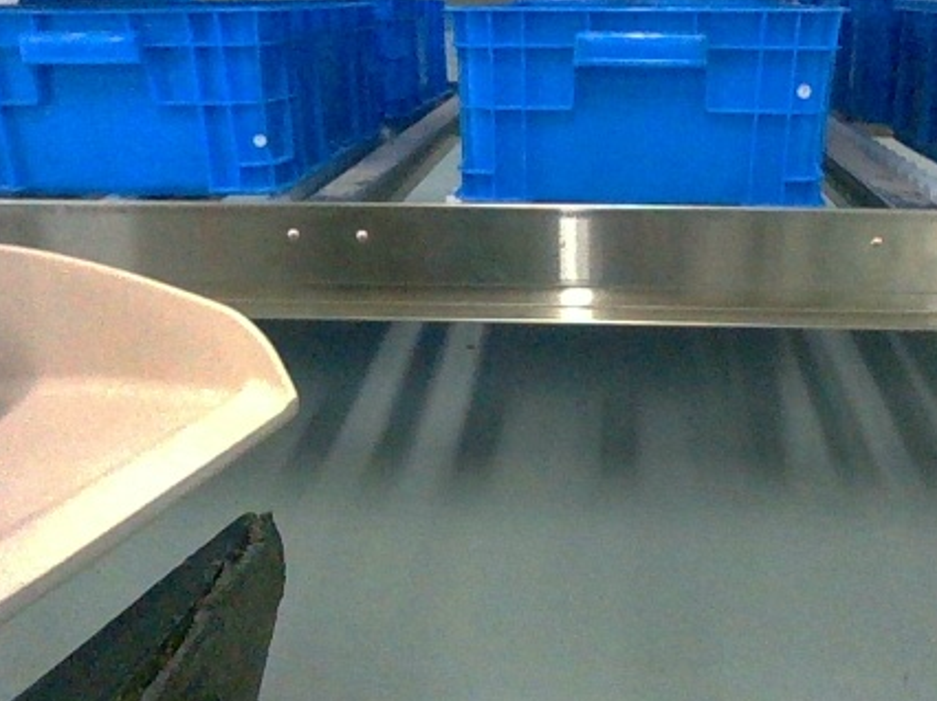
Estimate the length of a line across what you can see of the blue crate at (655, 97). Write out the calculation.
Actual span ~ 30.2 cm
Edge pixels: (461, 94), (829, 100)
Span in the image = sqrt((829 - 461)**2 + (100 - 94)**2) = 368 px
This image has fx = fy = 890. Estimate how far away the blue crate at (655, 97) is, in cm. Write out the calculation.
Depth = focal length * actual span / span in the image = 890 * 30.2 / 368 = 73.0 cm
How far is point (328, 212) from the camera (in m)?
0.717
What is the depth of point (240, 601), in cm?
8.8
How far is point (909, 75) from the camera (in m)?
1.052
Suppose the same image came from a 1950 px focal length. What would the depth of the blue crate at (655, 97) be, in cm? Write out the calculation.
Depth = focal length * actual span / span in the image = 1950 * 30.2 / 368 = 160.0 cm
